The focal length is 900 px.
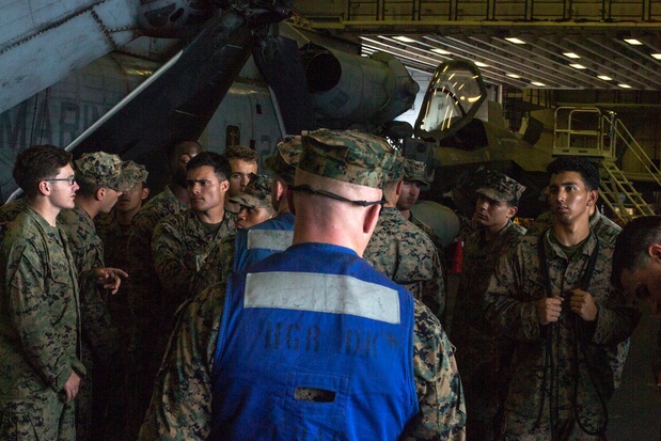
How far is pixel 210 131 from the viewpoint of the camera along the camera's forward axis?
9.57 metres

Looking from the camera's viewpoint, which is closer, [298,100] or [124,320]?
[124,320]

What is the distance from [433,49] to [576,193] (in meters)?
19.4

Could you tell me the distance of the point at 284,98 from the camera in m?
9.06

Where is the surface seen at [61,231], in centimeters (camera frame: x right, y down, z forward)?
(-114, 5, 379)

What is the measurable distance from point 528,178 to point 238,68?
1031cm

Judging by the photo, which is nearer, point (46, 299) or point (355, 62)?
point (46, 299)

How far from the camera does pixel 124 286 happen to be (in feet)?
15.4

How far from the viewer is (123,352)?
4.62m

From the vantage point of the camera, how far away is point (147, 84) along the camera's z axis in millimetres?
7594

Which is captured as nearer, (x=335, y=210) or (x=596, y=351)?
(x=335, y=210)

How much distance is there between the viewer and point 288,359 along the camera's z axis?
1.69 metres

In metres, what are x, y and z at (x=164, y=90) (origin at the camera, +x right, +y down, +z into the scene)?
(-1.43, -1.12, 7.77)

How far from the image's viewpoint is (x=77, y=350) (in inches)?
146

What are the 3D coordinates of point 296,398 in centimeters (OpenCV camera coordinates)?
(-6, 34, 169)

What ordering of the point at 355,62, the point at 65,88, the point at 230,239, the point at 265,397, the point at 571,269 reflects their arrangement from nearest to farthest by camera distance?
the point at 265,397 < the point at 230,239 < the point at 571,269 < the point at 65,88 < the point at 355,62

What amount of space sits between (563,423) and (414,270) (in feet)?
2.93

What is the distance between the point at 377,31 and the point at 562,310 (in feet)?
44.0

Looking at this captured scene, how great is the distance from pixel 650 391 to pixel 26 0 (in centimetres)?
581

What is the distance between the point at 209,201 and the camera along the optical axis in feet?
13.6

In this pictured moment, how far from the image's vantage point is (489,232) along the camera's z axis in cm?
501

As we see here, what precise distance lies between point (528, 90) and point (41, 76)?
101ft

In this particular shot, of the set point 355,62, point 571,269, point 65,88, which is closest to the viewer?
point 571,269
